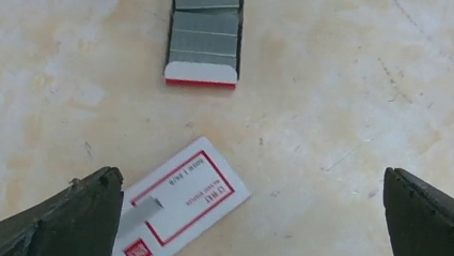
**How far apart sideways are the gripper tips and the white-and-red box at (191, 191), and in what direction in m? Digits only. Count right as positive.**
-0.030

**Please report the distance between the lens and the white-and-red box at (191, 191). Report lengths in m. Digits only.**
0.231

